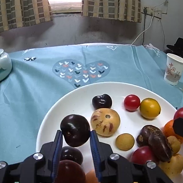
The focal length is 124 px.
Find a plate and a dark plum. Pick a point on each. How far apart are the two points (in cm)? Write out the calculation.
Plate: at (45, 135), depth ≈ 16.5 cm
Dark plum: at (74, 130), depth ≈ 11.4 cm
Gap in the image plane ≈ 4.6 cm
Depth gap = 16.5 - 11.4 = 5.1 cm
Distance = √(gap in the image plane² + depth gap²) = √(4.6² + 5.1²) = 6.9 cm
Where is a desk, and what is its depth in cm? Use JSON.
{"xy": [5, 115], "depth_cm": 22.9}
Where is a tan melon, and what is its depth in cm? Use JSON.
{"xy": [105, 122], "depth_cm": 16.9}
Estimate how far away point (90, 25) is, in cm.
82.9
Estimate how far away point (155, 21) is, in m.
0.777
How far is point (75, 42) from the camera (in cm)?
92.5
